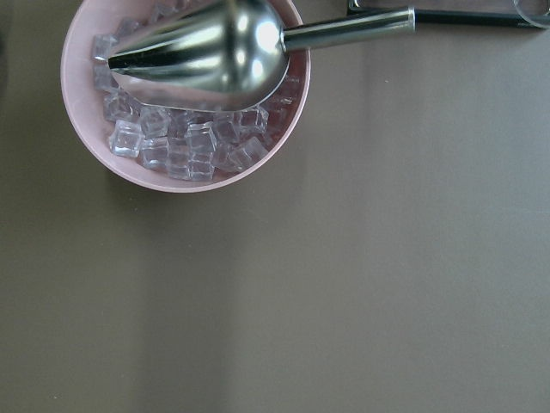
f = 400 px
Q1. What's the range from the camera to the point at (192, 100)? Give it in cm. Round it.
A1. I'd estimate 33 centimetres.

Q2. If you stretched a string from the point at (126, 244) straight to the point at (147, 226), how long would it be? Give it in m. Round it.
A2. 0.03 metres

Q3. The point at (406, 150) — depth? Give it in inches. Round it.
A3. It's about 16 inches away.

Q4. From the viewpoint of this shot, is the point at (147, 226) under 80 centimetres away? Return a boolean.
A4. true

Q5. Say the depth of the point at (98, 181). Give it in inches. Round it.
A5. About 16 inches from the camera.

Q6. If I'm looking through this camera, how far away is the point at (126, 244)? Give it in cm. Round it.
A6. It's about 40 centimetres away.

